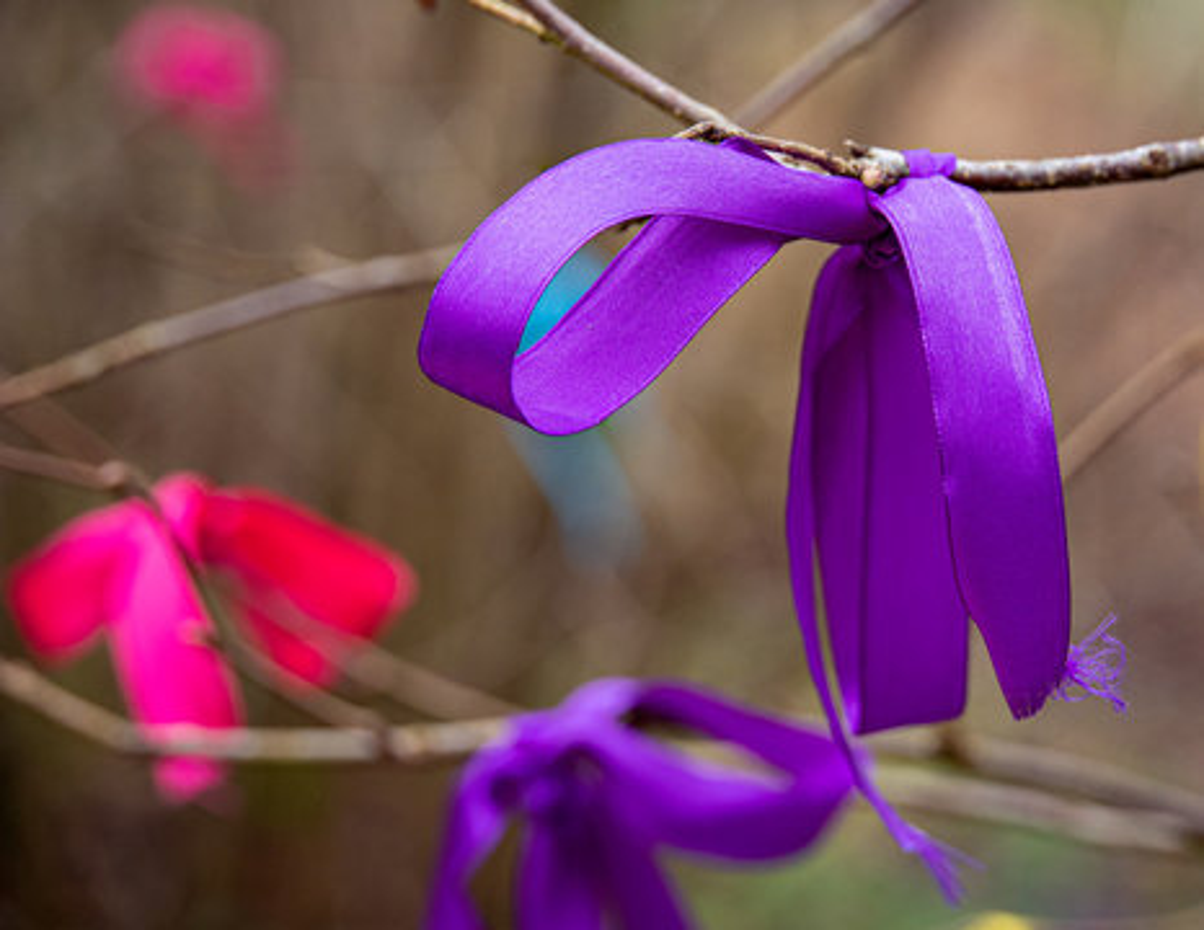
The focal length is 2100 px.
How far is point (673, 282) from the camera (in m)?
0.37
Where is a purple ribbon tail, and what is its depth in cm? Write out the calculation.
Location: (802, 564)
Edge pixels: (828, 264), (952, 900)
Size in pixels = sqrt((952 - 828)**2 + (900 - 264)**2) = 648 px
Actual size ~ 12.3 cm
Depth = focal length * actual size / size in pixels = 2100 * 12.3 / 648 = 39.9 cm
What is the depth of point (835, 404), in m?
0.41
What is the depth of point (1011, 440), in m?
0.35
